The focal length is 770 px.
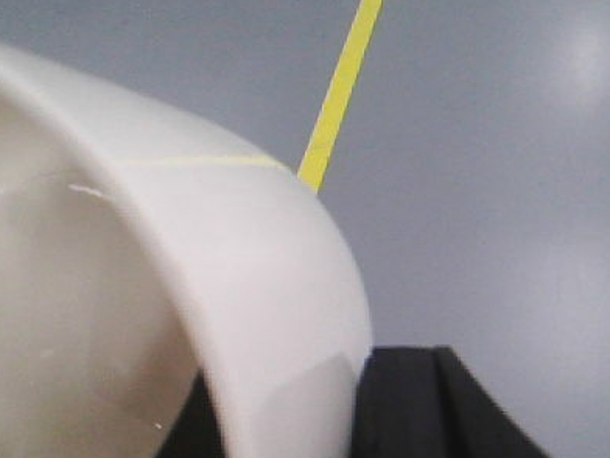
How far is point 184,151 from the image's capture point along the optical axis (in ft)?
0.363

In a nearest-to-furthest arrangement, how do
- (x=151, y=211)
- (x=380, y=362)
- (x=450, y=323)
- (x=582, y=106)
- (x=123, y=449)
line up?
1. (x=151, y=211)
2. (x=380, y=362)
3. (x=123, y=449)
4. (x=450, y=323)
5. (x=582, y=106)

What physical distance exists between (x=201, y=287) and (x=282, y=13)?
1.881 meters

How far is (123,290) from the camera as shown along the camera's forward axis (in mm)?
170

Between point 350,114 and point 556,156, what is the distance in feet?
1.418

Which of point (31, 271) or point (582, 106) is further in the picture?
point (582, 106)

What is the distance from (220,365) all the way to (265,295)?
0.018 m

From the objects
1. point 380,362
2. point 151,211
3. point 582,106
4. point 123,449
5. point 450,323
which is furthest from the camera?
point 582,106

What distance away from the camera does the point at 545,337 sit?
1.288 meters

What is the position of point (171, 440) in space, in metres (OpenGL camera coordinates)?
(-0.015, -0.024, -0.090)

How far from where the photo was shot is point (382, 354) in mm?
125

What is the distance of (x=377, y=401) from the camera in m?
0.110

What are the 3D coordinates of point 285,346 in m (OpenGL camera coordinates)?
(-0.003, -0.015, -0.101)

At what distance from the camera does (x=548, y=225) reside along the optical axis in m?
1.430

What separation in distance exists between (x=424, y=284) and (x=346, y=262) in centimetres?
124.5

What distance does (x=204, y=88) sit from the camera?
172.8cm

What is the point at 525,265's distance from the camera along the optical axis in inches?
54.28

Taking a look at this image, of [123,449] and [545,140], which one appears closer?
[123,449]

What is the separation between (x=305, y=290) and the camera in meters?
0.114

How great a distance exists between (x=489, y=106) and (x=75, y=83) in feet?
5.270

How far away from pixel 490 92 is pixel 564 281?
1.635 ft

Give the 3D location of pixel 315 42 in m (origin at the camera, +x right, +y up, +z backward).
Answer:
(0.023, 0.440, -1.793)
